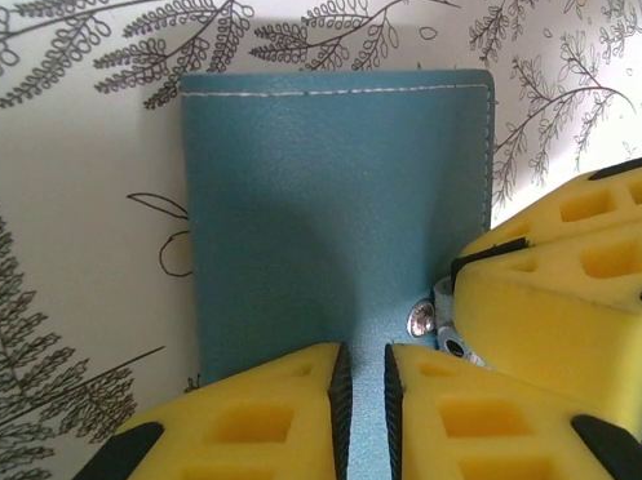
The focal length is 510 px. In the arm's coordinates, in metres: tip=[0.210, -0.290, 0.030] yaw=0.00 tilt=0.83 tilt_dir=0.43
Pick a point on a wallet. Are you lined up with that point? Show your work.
Wallet: at (328, 207)
Spot straight below the gripper: (350, 357)
Error right in the image ≈ -0.005 m
Error up in the image ≈ 0.030 m
Image right, in the arm's axes = (cos(yaw), sin(yaw)) = (cos(0.00), sin(0.00)) = (1.000, 0.000)
Image up, in the arm's axes = (-sin(yaw), cos(yaw)) = (0.000, 1.000)
Move = error right * image right + error up * image up = -0.005 * (1.000, 0.000) + 0.030 * (0.000, 1.000) = (-0.005, 0.030) m
Goal = tip + move = (0.210, -0.290) + (-0.005, 0.030) = (0.205, -0.260) m
Distance to move = sqrt((-0.005)^2 + 0.030^2) = 0.030 m
Lined up (within 0.02 m)? 0.030 >= 0.02, so no
